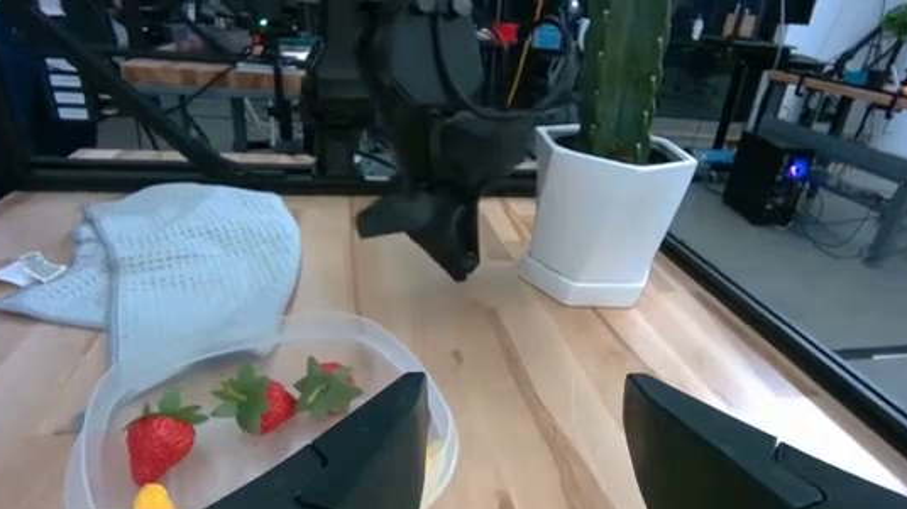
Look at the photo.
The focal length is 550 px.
Q: With respect to the gripper, is the white pot at x=610, y=202 located on the left or on the right?
A: right
Q: Which direction along each gripper axis, and how far, to get the fingertips on the strawberry at x=161, y=433?
A: Go 0.176m to the left, 0.105m down and 0.140m forward.
Q: What's the depth of the white pot at x=610, y=202 in this frame?
A: It's roughly 0.433m from the lens.
